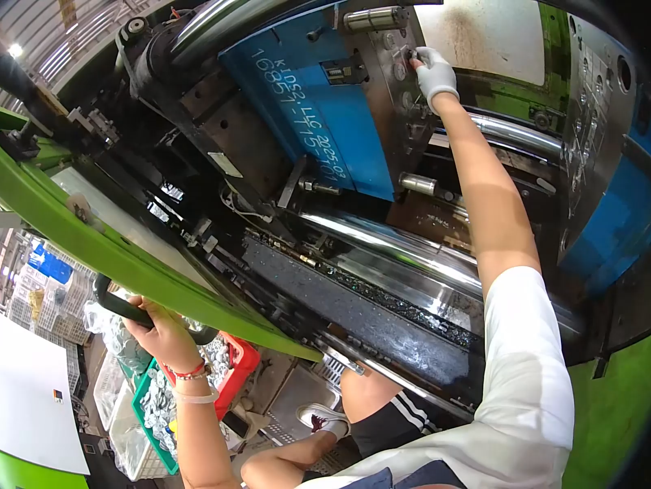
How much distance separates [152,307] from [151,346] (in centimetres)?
4.8

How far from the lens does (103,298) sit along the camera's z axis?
0.177 m

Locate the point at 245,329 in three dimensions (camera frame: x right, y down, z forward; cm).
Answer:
(-10.1, 10.9, 29.8)

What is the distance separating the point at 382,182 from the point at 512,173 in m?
0.487

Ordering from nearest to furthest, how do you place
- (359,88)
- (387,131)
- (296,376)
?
(359,88) → (387,131) → (296,376)

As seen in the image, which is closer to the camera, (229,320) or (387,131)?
(229,320)

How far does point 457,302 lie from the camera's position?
1.486ft

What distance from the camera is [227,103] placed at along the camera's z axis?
335mm

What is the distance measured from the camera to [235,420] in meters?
0.836

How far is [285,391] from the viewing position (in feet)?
3.409

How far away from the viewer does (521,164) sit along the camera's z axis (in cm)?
52.3

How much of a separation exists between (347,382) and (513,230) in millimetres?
420

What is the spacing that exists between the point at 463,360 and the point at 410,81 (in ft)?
1.730

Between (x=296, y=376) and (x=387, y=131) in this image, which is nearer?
(x=387, y=131)

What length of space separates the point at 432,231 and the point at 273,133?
63.5 cm

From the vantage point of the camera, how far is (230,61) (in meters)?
0.287

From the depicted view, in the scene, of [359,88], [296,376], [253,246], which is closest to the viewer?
[359,88]

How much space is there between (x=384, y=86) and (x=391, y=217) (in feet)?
2.005

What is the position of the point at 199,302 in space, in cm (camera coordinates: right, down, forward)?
(-13.1, 6.0, 23.3)

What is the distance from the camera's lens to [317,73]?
276mm

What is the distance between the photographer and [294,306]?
50.5 cm

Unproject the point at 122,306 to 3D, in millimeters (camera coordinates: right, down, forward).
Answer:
(-218, 66, 199)
